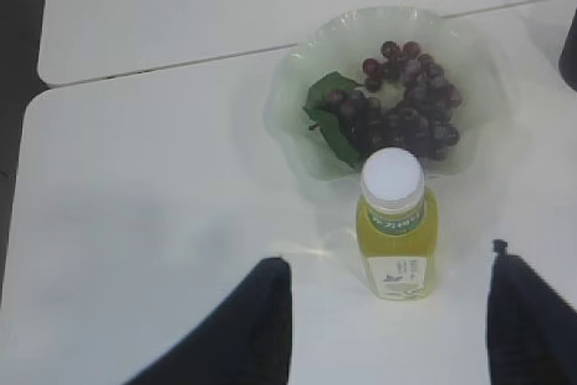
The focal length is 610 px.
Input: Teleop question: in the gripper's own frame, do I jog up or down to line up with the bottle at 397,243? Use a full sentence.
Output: In the gripper's frame, pointing straight at the bottle at 397,243 requires the gripper to move down.
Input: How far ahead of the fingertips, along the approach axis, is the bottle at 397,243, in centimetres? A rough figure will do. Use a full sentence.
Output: The forward distance from the fingertips along the gripper's pointing direction to the bottle at 397,243 is 28 centimetres.
